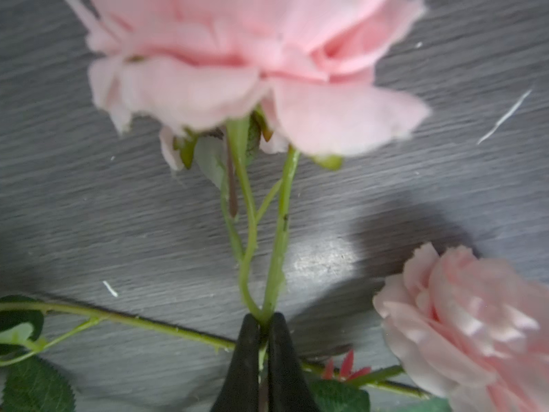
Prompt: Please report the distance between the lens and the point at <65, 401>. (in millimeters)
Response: Roughly 124 millimeters.

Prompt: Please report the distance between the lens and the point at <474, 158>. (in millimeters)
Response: Roughly 97 millimeters.

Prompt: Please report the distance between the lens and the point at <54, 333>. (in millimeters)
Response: Roughly 122 millimeters.

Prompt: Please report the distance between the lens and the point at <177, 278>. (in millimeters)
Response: Roughly 112 millimeters.

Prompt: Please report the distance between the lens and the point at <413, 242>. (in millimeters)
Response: Roughly 109 millimeters.

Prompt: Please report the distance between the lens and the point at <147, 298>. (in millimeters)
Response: Roughly 115 millimeters.

